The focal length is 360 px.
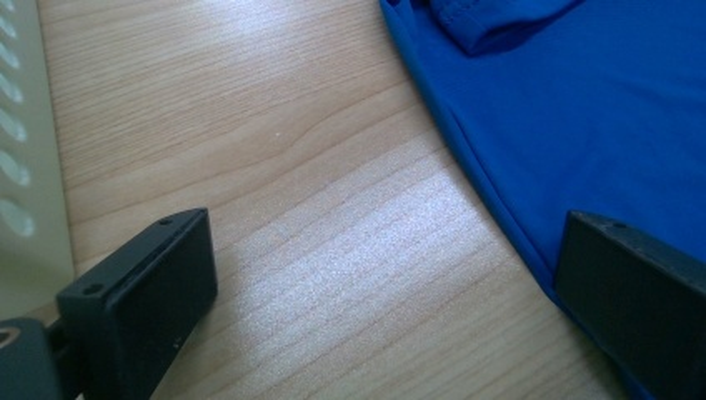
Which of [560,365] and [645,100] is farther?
[645,100]

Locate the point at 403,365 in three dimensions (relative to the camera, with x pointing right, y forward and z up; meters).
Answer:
(0.013, 0.089, -0.041)

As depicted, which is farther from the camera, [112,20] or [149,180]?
[112,20]

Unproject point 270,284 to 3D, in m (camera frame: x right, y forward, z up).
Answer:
(-0.022, 0.098, -0.023)

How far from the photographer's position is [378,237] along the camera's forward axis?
4.10 inches

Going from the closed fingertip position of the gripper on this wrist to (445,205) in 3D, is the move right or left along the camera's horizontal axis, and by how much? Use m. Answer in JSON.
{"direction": "right", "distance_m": 0.018}

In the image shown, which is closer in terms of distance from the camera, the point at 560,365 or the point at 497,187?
the point at 560,365

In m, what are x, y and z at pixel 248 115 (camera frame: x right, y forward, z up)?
(-0.035, 0.124, 0.029)

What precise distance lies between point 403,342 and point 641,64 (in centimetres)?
13.8

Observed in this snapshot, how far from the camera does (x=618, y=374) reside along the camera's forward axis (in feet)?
0.289

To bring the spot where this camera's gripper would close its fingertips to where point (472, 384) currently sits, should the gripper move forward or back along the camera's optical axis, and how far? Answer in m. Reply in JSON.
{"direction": "back", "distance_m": 0.025}

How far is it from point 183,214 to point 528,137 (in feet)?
0.353

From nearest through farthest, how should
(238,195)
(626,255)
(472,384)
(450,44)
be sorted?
(626,255)
(472,384)
(238,195)
(450,44)

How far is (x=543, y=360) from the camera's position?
90 mm

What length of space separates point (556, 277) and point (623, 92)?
8.1 centimetres

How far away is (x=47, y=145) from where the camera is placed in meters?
0.109

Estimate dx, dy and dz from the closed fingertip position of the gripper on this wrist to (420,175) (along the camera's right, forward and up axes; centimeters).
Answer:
(1.1, 0.1, 1.4)

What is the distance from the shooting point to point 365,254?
10.2 cm

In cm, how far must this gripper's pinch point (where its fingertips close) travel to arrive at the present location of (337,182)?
1.9

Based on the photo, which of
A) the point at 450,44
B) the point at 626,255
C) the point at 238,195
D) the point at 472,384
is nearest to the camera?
the point at 626,255

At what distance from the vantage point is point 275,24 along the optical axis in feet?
0.481

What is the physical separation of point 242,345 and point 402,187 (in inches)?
2.48

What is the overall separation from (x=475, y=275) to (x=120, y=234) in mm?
102

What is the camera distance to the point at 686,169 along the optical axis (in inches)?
4.55

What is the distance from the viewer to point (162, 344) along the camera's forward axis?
6.7cm

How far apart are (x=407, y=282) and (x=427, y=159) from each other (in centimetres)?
4.1

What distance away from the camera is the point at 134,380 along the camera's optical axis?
0.060 meters
